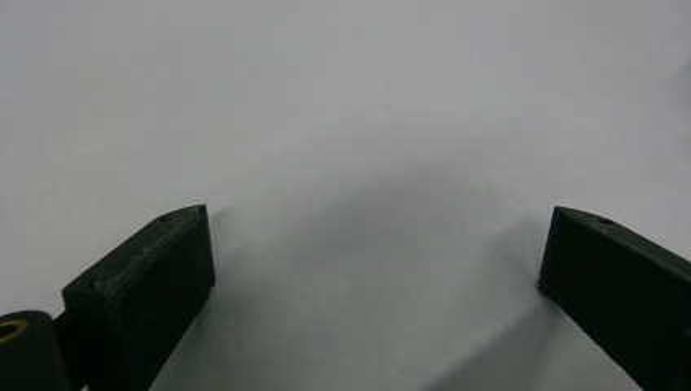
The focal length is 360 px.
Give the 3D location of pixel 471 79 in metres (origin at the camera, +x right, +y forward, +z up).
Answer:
(0.048, 0.133, 0.044)

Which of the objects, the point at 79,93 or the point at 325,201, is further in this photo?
the point at 79,93

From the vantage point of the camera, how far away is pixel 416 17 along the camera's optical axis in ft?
0.49

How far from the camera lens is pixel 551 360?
0.297 ft

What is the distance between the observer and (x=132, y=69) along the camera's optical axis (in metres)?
0.14

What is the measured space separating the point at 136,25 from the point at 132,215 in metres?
0.09

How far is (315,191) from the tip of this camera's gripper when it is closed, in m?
0.02

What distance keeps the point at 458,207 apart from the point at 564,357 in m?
0.05

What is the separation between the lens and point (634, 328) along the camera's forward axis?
0.07 meters

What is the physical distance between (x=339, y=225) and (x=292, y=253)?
0.054 ft

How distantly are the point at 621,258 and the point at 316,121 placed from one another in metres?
0.10

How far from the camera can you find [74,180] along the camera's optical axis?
0.389 ft

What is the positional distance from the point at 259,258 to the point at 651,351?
0.09m

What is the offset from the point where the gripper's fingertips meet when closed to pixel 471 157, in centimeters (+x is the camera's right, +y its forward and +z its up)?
(3.2, 0.4, 2.0)

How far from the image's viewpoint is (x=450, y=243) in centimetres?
10.5

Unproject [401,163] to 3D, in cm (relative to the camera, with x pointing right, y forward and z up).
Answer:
(1.9, 11.7, 1.1)

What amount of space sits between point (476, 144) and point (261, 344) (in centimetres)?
9.2

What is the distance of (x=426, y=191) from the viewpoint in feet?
0.37

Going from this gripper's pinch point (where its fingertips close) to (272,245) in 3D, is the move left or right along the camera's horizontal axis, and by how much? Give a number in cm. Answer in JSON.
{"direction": "left", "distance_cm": 3.1}

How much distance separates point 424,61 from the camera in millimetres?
138

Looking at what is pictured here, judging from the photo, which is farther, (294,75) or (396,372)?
(294,75)

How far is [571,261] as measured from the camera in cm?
7.8

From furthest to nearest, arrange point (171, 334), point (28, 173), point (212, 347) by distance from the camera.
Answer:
point (28, 173), point (212, 347), point (171, 334)

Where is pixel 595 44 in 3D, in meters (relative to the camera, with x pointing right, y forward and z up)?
(0.100, 0.140, 0.060)

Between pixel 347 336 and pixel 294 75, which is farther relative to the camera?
pixel 294 75

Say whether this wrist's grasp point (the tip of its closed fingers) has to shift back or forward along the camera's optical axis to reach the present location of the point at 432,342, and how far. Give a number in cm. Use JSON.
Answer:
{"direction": "back", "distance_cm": 2.0}

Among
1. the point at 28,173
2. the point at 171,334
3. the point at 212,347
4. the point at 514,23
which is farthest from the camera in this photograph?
the point at 514,23
